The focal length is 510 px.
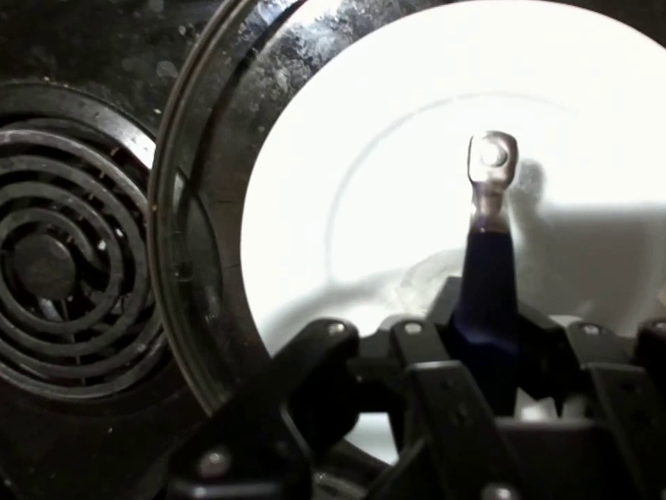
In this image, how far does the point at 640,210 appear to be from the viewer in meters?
0.212

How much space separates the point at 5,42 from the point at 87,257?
112mm

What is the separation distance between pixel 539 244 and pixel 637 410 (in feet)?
0.493

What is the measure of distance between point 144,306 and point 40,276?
0.197 feet

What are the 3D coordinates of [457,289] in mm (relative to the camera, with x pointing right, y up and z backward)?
(38, -12, -151)

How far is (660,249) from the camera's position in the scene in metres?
0.214

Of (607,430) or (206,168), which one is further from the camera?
(206,168)

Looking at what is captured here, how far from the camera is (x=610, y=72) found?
0.646ft

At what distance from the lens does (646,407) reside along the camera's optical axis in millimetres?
85

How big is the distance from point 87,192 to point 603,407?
255mm

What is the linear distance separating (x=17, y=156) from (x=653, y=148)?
296 millimetres

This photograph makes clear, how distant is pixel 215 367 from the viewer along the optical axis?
0.903ft

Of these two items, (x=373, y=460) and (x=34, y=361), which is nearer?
(x=373, y=460)

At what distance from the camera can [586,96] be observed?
0.202 meters

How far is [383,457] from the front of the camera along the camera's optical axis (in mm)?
120

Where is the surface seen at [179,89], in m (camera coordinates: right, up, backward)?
(-0.071, 0.075, -0.243)

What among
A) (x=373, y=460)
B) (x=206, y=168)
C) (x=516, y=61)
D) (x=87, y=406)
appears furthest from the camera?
(x=87, y=406)

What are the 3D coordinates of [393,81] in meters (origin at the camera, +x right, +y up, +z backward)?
(0.026, 0.071, -0.214)

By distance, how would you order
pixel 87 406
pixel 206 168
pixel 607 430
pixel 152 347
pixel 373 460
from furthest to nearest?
pixel 87 406, pixel 152 347, pixel 206 168, pixel 373 460, pixel 607 430

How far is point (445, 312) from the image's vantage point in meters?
0.140

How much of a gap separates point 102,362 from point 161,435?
57 mm

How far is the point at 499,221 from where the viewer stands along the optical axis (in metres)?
0.149

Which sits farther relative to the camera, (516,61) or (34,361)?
(34,361)
